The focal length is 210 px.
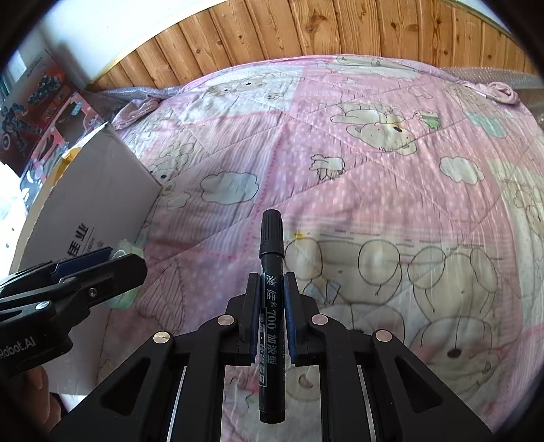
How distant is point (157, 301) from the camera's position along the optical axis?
16.7 centimetres

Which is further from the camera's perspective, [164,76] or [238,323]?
[164,76]

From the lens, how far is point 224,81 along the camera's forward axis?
0.408 m

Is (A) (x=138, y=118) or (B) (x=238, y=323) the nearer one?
(B) (x=238, y=323)

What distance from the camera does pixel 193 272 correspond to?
174mm

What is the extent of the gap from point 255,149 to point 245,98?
6.69 inches

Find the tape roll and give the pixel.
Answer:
(123, 251)

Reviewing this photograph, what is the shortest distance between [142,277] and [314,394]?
0.132 metres

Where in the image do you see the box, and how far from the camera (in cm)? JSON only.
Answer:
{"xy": [95, 190], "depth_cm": 15.6}

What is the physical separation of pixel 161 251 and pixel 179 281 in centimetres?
4.4

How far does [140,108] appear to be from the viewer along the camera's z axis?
456mm

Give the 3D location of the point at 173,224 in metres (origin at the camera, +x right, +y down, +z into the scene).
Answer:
(-0.103, 0.000, 0.209)

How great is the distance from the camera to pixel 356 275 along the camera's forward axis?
13.8 centimetres

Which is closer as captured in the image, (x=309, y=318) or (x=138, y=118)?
(x=309, y=318)

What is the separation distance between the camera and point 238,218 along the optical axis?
7.51 inches

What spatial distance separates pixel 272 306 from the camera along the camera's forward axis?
106mm

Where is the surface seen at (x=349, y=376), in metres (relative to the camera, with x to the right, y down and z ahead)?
(0.024, 0.046, 0.048)

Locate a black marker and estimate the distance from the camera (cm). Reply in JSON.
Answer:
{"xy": [271, 238], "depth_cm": 13.3}

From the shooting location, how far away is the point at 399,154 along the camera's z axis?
181 millimetres

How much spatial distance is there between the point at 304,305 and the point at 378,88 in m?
0.354
